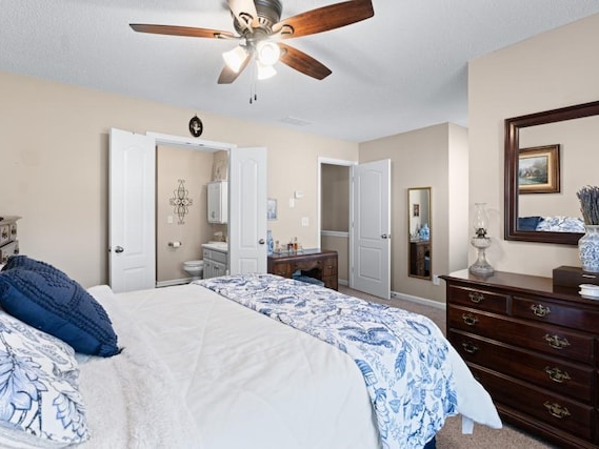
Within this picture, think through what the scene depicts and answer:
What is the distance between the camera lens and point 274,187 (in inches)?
180

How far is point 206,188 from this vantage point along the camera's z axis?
232 inches

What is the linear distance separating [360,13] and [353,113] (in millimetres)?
2396

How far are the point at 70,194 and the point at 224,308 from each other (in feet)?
7.66

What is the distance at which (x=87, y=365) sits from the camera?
1057 millimetres

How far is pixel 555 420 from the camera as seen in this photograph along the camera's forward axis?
1858mm

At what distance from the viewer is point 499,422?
1.62 m

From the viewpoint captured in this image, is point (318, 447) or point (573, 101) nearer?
point (318, 447)

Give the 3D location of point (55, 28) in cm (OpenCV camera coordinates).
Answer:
(-164, -131, 210)

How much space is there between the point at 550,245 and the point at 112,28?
3321 millimetres

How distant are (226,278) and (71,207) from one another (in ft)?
6.07

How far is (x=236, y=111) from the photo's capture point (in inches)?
152

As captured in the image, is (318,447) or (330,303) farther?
(330,303)

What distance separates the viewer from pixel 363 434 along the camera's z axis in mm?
1105

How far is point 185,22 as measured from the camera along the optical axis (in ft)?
6.83

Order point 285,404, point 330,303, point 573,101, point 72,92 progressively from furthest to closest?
point 72,92 > point 573,101 > point 330,303 > point 285,404

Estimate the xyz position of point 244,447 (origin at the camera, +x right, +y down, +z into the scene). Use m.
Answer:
(-0.14, 0.57, 0.82)

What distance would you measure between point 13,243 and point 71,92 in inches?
60.7

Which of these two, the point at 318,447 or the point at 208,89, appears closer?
the point at 318,447

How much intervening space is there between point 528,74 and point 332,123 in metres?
2.36

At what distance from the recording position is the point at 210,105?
3.63m

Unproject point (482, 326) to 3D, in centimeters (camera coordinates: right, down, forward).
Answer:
(119, 67, 214)

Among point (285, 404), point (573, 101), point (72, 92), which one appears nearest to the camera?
point (285, 404)
